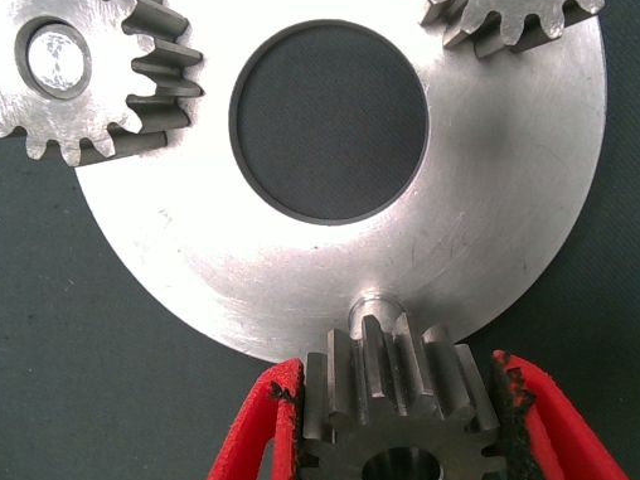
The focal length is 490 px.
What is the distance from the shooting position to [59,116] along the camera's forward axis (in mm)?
102

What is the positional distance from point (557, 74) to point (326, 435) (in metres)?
0.097

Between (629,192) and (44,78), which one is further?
(629,192)

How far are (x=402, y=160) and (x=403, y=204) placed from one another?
0.012 m

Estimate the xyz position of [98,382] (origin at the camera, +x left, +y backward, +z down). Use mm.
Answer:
(70, -158, 45)

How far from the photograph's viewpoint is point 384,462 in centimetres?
9.0

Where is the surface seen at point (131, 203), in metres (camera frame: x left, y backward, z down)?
(0.050, -0.133, -0.010)

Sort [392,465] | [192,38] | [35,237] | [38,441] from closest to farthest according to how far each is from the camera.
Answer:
[392,465]
[192,38]
[35,237]
[38,441]

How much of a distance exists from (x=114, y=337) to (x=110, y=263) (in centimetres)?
2.4

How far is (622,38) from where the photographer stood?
0.114 meters

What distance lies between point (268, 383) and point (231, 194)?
6.1 centimetres

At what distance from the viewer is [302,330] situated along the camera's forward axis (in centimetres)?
13.8

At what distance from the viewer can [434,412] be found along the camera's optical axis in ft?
0.262

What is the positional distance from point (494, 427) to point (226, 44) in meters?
0.104

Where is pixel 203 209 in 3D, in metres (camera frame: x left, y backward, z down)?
(0.031, -0.132, -0.008)

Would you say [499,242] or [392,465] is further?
[499,242]

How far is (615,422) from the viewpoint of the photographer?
0.474 ft

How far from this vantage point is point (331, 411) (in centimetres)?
8.1

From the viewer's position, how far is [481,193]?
12.3 cm

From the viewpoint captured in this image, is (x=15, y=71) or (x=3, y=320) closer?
(x=15, y=71)

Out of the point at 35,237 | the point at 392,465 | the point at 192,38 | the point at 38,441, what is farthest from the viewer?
the point at 38,441

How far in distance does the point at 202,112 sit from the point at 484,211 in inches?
3.02

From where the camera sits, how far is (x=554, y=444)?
7.1 centimetres
